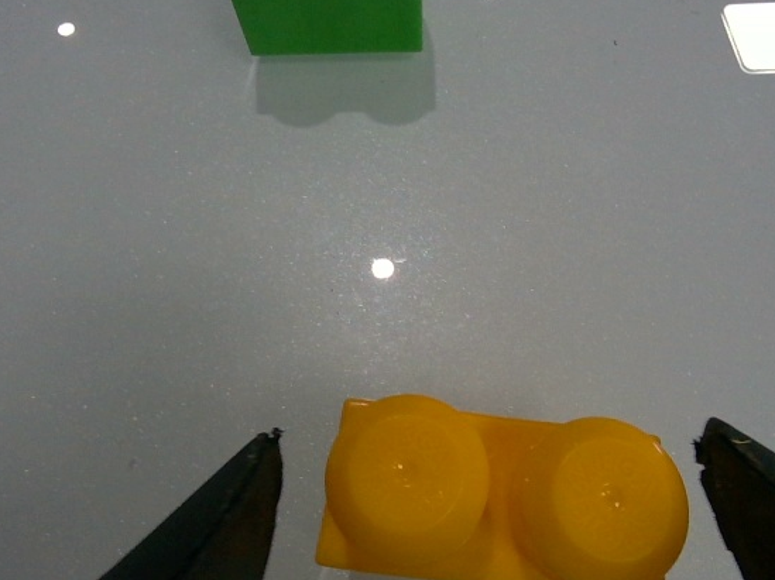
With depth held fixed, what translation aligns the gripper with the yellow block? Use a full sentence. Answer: For the TCP to aim directly at the yellow block, the required in-plane correction is 0.2 inches to the right and 0.3 inches down.
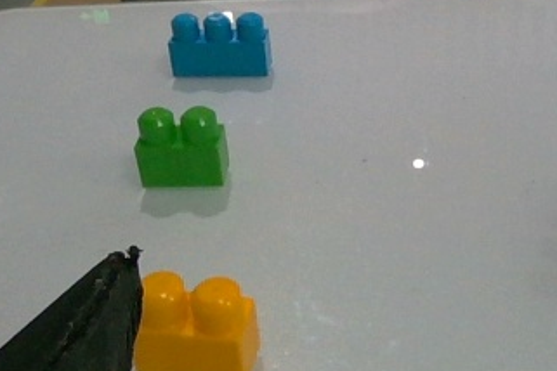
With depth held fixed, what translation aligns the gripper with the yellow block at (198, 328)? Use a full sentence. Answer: For the TCP to aim directly at the yellow block at (198, 328), the required in-plane correction is 3.3 inches to the left and 8.7 inches down.
